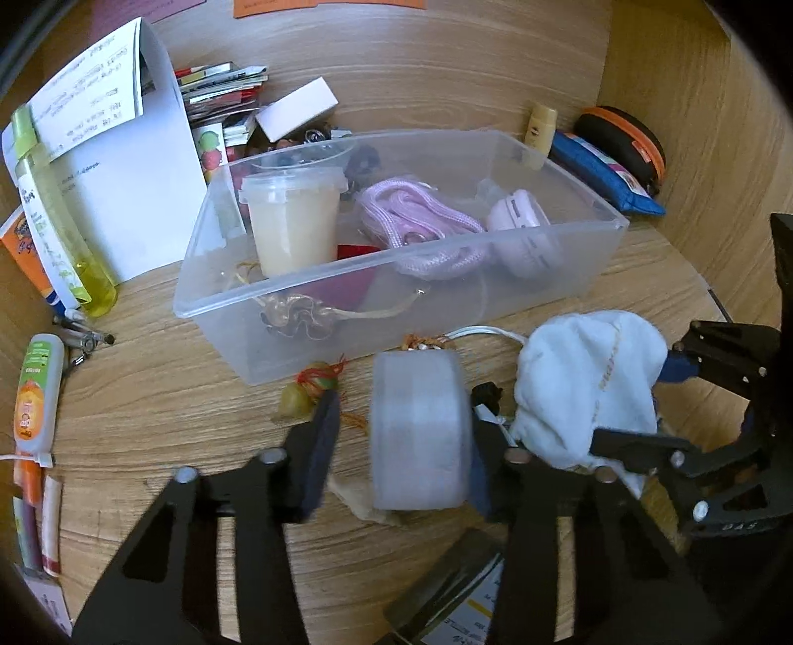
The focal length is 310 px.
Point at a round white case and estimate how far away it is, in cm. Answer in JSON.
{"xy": [422, 432], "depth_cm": 8.6}
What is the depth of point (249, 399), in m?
0.15
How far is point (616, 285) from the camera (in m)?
0.23
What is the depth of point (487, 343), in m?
0.18
